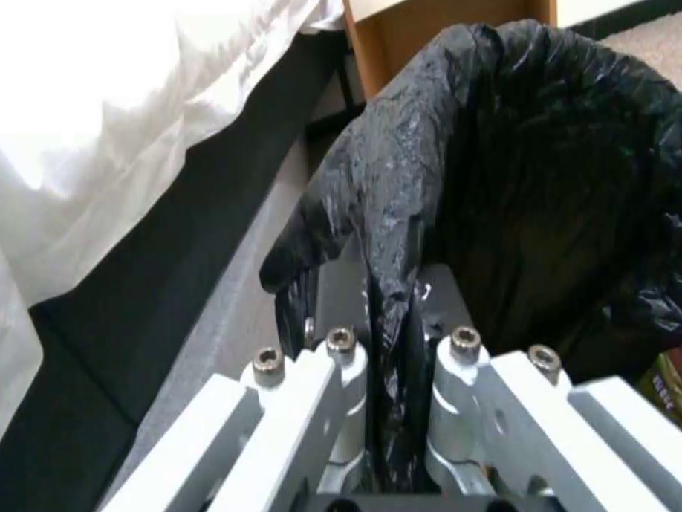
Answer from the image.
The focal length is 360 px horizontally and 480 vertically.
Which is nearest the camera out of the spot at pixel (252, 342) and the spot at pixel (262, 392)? The spot at pixel (262, 392).
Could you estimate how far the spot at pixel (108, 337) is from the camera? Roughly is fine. 295mm.
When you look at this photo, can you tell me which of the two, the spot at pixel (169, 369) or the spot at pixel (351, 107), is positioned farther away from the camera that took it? The spot at pixel (351, 107).
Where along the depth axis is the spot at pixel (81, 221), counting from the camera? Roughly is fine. 238mm.
